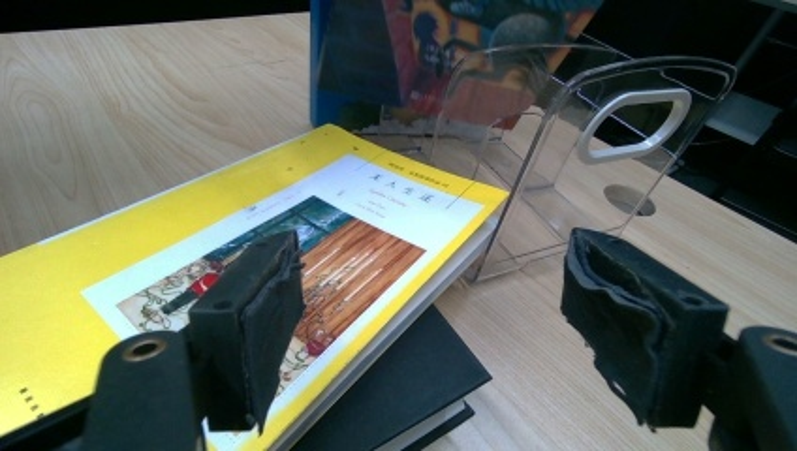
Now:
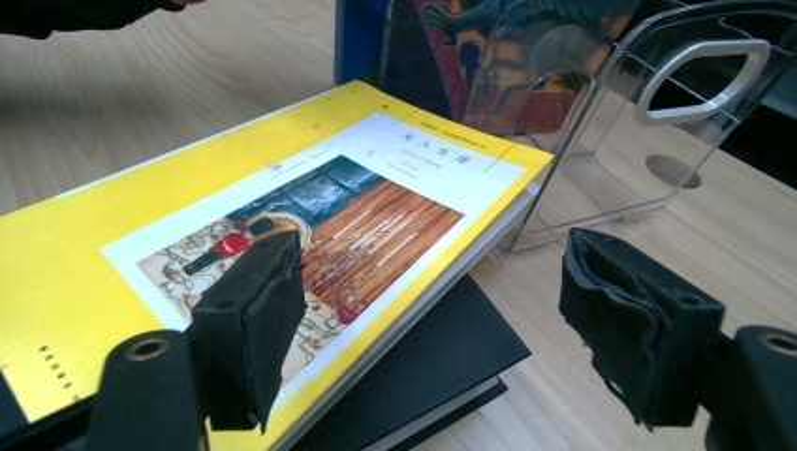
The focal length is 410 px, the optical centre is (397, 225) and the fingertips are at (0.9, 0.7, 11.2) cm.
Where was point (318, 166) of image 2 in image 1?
[291, 207]
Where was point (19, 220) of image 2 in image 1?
[3, 267]
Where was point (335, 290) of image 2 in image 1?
[305, 324]
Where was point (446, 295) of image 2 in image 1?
[414, 324]
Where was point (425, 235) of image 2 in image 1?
[390, 271]
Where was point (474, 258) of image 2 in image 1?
[440, 287]
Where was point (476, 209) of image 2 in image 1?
[437, 245]
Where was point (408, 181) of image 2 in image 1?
[376, 219]
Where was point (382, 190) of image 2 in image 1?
[351, 229]
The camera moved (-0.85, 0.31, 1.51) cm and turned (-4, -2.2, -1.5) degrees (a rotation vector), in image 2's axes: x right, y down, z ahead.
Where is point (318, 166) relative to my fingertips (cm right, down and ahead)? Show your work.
Same point in image 1: (291, 207)
Lens distortion: small
With the camera's turn undone = (291, 207) rotated by (4, 2.2, 1.5) degrees = (308, 176)
Shift in x = 308 - 318 = -10 px
Pixels from centre = 308 - 397 = -89 px
Depth = (focal length * move right - pixels from centre * move ahead) / shift = (410 * (-0.85) - (-89) * 1.51) / (-10) = (-348.5 - (-134.39)) / (-10) = -214.11 / (-10) = 21.4 cm
Right of the camera = (x - centre x) * depth / focal length = (318 - 397) * 21.4 / 410 = -4.1 cm
Down from the camera = (y - centre y) * depth / focal length = (166 - 225) * 21.4 / 410 = -3.1 cm
From the fingertips = (right, down, depth) - fingertips = (-4.1, -3.1, 21.4) - (0.9, 0.7, 11.2) = (-5.0, -3.8, 10.2) cm
Is that point where the fingertips would close? no
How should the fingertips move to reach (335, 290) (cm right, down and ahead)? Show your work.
Same point in image 1: (305, 324)
Lens distortion: small
With the camera's turn undone = (305, 324) rotated by (4, 2.2, 1.5) degrees = (320, 291)
Shift in x = 320 - 335 = -15 px
Pixels from centre = 320 - 397 = -77 px
Depth = (focal length * move right - pixels from centre * move ahead) / shift = (410 * (-0.85) - (-77) * 1.51) / (-15) = (-348.5 - (-116.27)) / (-15) = -232.23 / (-15) = 15.5 cm
Right of the camera = (x - centre x) * depth / focal length = (335 - 397) * 15.5 / 410 = -2.3 cm
Down from the camera = (y - centre y) * depth / focal length = (290 - 225) * 15.5 / 410 = 2.5 cm
From the fingertips = (right, down, depth) - fingertips = (-2.3, 2.5, 15.5) - (0.9, 0.7, 11.2) = (-3.2, 1.8, 4.3) cm
Is that point where the fingertips would close? no
